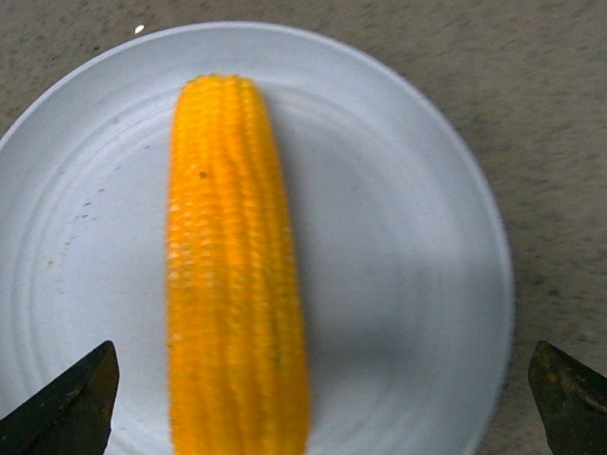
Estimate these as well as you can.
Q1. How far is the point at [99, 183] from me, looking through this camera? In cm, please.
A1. Somewhere near 22.0 cm.

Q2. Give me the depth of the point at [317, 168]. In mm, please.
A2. The point at [317, 168] sits about 221 mm away.

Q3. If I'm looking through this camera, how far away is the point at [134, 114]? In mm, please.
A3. 222 mm.

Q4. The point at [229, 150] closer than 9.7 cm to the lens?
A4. no

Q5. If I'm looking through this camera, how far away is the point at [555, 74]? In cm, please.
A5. Approximately 24.0 cm.

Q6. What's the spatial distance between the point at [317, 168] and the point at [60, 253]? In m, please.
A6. Looks like 0.119 m.

